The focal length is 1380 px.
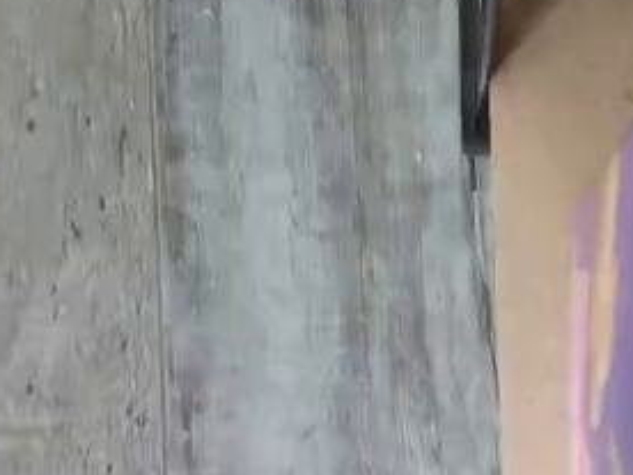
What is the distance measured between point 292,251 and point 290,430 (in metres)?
0.049

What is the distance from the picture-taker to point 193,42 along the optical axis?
1.277ft

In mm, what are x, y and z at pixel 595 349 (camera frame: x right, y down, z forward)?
(40, 16, 194)

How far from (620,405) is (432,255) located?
221 millimetres

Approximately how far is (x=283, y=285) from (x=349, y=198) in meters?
0.030

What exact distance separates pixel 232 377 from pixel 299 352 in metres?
0.019

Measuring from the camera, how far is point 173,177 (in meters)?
0.387

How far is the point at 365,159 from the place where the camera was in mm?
383

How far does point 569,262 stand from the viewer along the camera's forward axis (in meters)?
0.303

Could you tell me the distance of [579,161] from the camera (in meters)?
0.305

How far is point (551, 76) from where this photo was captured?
1.006ft

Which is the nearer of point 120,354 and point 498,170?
point 498,170

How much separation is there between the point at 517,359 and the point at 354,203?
9.2 cm

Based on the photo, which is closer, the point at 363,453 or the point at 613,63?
the point at 613,63

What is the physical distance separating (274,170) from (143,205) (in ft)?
0.121

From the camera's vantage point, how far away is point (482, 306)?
378 mm

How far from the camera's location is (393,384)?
378 mm

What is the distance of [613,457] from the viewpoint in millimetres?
163

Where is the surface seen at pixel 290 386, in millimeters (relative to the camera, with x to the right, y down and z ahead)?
(-7, 41, 380)

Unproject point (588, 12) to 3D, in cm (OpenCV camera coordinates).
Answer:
(6.1, -5.1, 30.7)
